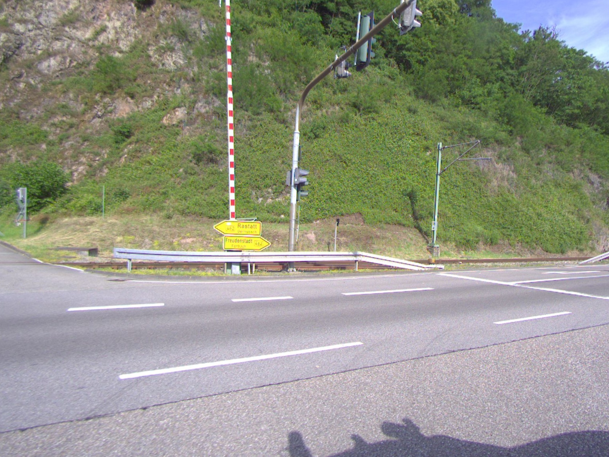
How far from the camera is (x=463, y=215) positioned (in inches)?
1266

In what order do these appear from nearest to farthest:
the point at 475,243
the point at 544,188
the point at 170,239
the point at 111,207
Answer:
the point at 170,239, the point at 111,207, the point at 475,243, the point at 544,188

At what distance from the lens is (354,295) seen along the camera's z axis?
892 cm

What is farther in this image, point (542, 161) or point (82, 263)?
point (542, 161)

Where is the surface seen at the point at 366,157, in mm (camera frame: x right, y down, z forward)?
(5511, -6116, 33799)

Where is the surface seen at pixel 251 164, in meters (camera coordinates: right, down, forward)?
(-3.94, -4.66, 29.37)

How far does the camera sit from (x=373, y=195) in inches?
1197

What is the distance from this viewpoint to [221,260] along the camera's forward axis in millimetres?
16780

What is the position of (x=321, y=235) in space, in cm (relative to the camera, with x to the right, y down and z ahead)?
(114, 43, 2513)

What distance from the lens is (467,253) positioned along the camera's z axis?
27.4 m

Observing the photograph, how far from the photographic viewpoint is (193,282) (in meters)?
10.4

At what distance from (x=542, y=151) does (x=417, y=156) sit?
67.5 feet

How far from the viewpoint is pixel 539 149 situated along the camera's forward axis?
41.2 m

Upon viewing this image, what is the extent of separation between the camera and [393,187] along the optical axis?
31663mm

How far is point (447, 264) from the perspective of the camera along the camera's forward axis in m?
17.6

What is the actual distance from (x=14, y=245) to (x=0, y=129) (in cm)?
2281

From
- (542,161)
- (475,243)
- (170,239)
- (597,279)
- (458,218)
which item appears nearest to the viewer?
(597,279)

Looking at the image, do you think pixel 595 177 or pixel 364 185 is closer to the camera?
pixel 364 185

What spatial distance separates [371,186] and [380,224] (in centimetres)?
440

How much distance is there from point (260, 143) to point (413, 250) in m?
14.7

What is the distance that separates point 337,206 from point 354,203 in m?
1.54

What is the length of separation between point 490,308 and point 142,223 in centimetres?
1989
